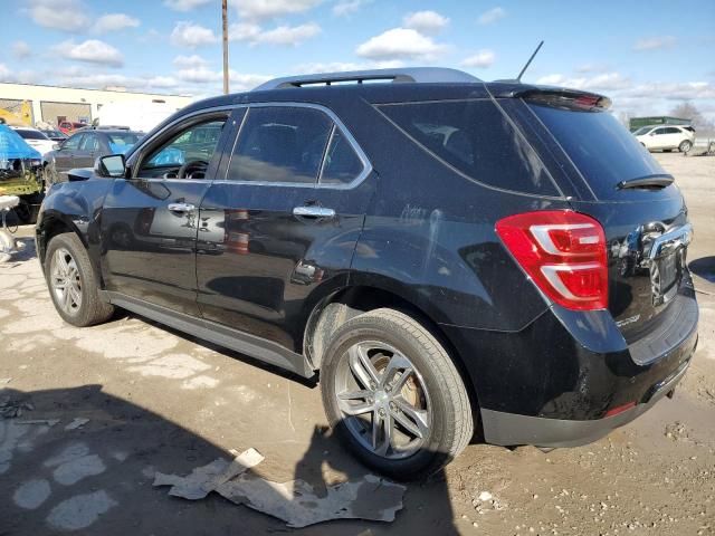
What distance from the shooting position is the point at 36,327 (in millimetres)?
4746

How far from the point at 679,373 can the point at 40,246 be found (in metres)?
4.97

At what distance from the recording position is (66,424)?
3.16 meters

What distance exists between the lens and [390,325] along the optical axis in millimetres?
2520

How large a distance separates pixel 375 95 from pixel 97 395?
2.56 metres

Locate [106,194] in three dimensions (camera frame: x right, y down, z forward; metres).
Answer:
(-1.86, -0.54, 4.08)

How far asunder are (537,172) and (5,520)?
2671 mm

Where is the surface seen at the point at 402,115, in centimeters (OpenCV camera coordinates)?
(22, -73, 263)

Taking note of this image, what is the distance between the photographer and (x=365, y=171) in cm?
267

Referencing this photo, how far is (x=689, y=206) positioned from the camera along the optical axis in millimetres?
13305

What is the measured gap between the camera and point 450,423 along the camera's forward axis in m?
2.41

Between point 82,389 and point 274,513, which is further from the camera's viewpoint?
point 82,389

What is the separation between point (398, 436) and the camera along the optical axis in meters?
2.76

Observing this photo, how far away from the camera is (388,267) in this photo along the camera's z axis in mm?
2469

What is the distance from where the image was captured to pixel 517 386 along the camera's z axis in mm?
2234

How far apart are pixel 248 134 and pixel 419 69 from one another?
1.07 m

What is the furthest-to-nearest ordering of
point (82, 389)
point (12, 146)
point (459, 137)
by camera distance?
point (12, 146)
point (82, 389)
point (459, 137)

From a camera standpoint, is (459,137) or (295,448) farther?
(295,448)

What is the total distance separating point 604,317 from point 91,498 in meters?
2.38

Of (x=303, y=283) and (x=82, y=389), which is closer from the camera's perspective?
(x=303, y=283)

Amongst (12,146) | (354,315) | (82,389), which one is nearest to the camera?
(354,315)

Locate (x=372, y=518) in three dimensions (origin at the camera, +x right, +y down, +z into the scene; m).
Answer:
(0.07, 1.11, 2.44)

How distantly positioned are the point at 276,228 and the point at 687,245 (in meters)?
2.12
